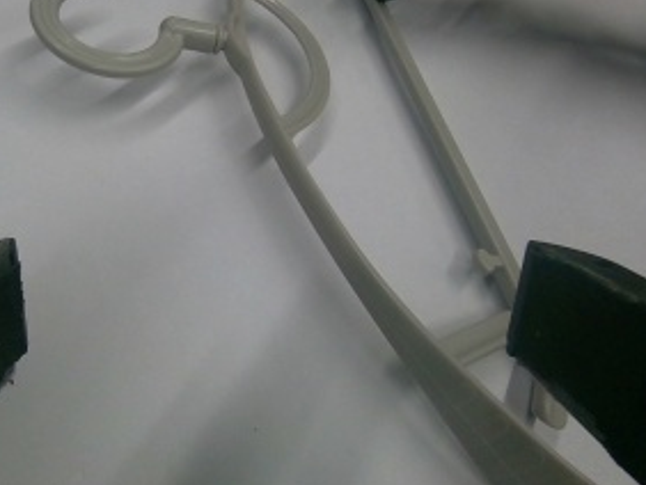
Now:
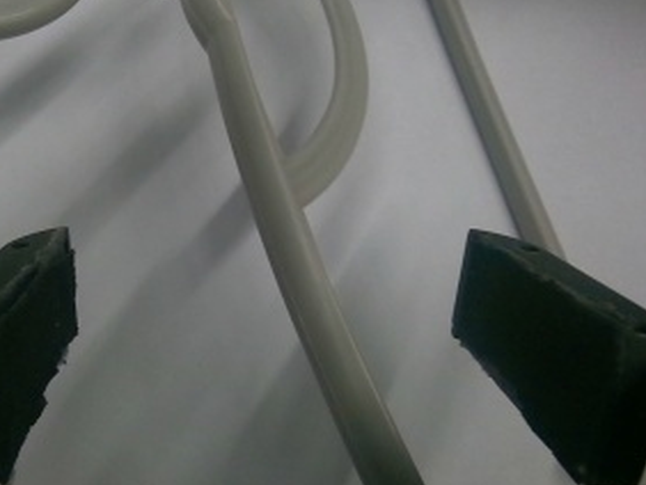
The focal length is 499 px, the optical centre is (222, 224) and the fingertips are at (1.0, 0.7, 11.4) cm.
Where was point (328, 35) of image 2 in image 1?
[306, 60]
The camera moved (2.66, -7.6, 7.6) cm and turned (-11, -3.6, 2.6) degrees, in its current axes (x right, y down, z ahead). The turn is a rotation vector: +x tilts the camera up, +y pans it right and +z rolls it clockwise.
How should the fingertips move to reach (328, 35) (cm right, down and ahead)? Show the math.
Same point in image 1: (306, 60)
Lens distortion: small
Corrected for the turn = (306, 60) rotated by (11, 3.6, -2.6) degrees = (337, -63)
Shift in y = -63 - 35 = -98 px
Pixels from centre = -63 - 224 = -287 px
Depth = (focal length * move down - pixels from centre * move ahead) / shift = (499 * (-7.6) - (-287) * 7.6) / (-98) = (-3792.4 - (-2181.2)) / (-98) = -1611.2 / (-98) = 16.4 cm
Right of the camera = (x - centre x) * depth / focal length = (328 - 222) * 16.4 / 499 = 3.5 cm
Down from the camera = (y - centre y) * depth / focal length = (35 - 224) * 16.4 / 499 = -6.2 cm
Offset = (right, down, depth) - fingertips = (3.5, -6.2, 16.4) - (1.0, 0.7, 11.4) = (2.5, -6.9, 5.0) cm
Between the fingers? no
